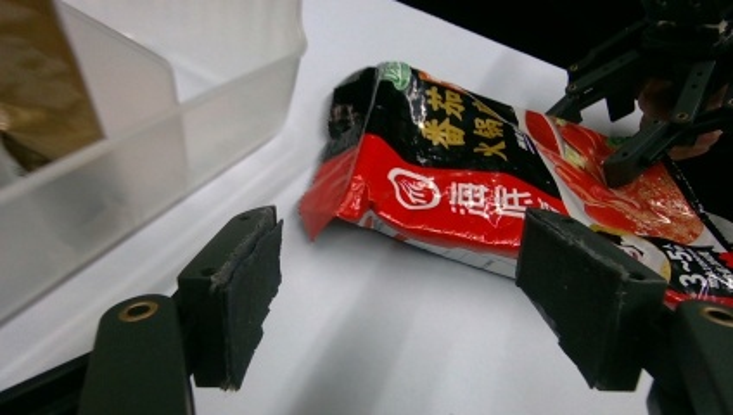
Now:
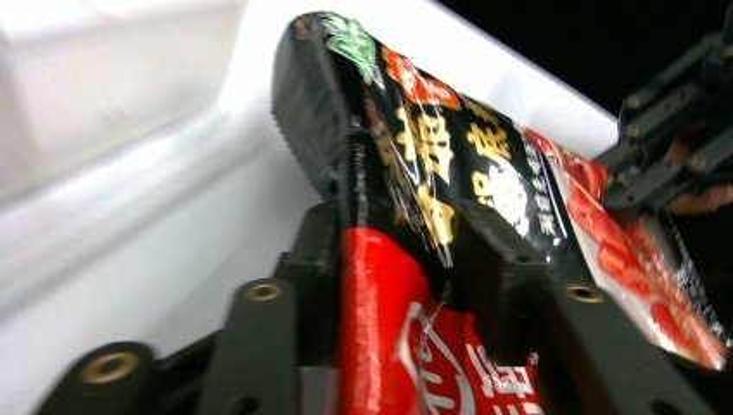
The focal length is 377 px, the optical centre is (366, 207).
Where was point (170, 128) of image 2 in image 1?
[256, 149]
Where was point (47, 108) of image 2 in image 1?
[196, 141]
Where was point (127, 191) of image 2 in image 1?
[236, 194]
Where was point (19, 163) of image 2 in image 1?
[180, 178]
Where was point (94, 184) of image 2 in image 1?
[215, 191]
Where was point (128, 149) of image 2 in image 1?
[232, 166]
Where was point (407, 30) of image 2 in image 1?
[424, 46]
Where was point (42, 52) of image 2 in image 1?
[197, 108]
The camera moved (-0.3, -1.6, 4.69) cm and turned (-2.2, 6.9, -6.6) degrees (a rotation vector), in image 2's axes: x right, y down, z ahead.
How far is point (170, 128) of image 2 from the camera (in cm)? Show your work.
Match in image 1: (256, 149)
Lens distortion: small
Corrected for the turn = (256, 149) rotated by (2.2, -6.9, 6.6) degrees = (213, 116)
Parallax in x = 213 - 170 = 43 px
Pixels from centre = 213 - 366 = -153 px
Depth = (focal length * move right - pixels from centre * move ahead) / parallax = (377 * (-0.3) - (-153) * 4.69) / 43 = (-113.1 - (-717.57)) / 43 = 604.47 / 43 = 14.1 cm
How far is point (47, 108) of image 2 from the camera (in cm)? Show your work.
Match in image 1: (196, 141)
Lens distortion: small
Corrected for the turn = (196, 141) rotated by (2.2, -6.9, 6.6) degrees = (147, 98)
Parallax in x = 147 - 47 = 100 px
Pixels from centre = 147 - 366 = -219 px
Depth = (focal length * move right - pixels from centre * move ahead) / parallax = (377 * (-0.3) - (-219) * 4.69) / 100 = (-113.1 - (-1027.11)) / 100 = 914.01 / 100 = 9.1 cm
